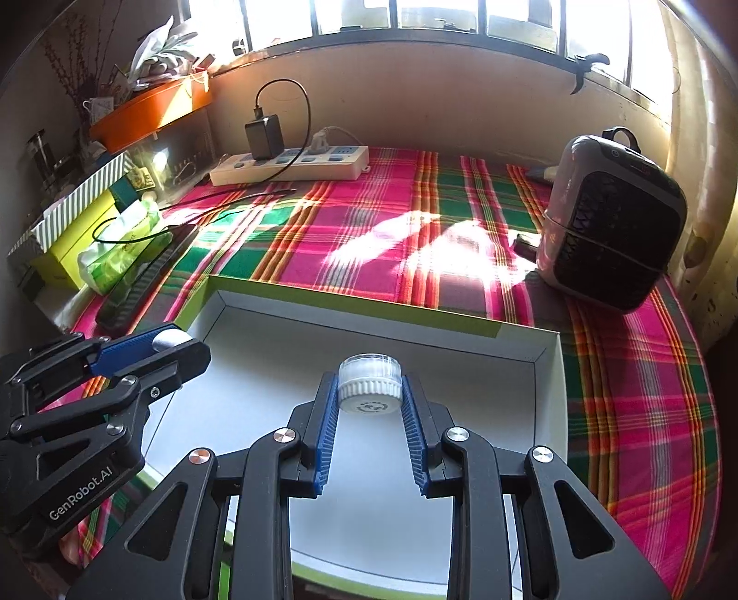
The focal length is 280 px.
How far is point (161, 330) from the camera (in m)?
0.12
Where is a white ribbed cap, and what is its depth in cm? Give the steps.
Location: (370, 380)
Opposite edges: (338, 384), (401, 384)
Size in the image = 401 - 338 = 63 px
True size ~ 2.5 cm
Depth = focal length * true size / size in the image = 280 * 2.5 / 63 = 11.1 cm
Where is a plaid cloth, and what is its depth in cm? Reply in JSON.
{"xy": [424, 230], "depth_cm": 25.9}
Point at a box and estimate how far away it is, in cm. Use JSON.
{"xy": [370, 538], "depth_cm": 10.9}
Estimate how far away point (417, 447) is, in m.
0.08
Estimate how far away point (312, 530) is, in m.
0.11
